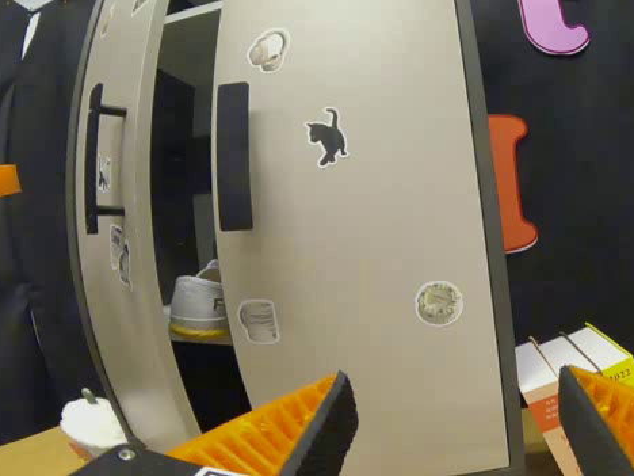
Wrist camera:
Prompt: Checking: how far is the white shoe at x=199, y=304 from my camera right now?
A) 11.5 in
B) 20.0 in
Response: B

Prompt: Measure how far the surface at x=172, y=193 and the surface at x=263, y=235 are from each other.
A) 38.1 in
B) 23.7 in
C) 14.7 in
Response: C

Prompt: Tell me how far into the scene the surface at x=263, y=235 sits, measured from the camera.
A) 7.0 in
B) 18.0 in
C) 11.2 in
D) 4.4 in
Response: B

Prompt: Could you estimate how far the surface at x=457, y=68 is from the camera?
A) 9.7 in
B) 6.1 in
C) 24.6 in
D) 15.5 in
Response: D

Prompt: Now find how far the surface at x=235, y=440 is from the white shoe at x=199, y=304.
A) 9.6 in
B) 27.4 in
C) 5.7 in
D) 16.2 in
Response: D

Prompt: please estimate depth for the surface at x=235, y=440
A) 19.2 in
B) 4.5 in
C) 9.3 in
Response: B

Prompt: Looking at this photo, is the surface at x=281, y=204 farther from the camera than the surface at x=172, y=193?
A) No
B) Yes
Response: A

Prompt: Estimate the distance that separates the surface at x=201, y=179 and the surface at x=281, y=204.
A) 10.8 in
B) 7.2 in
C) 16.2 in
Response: C

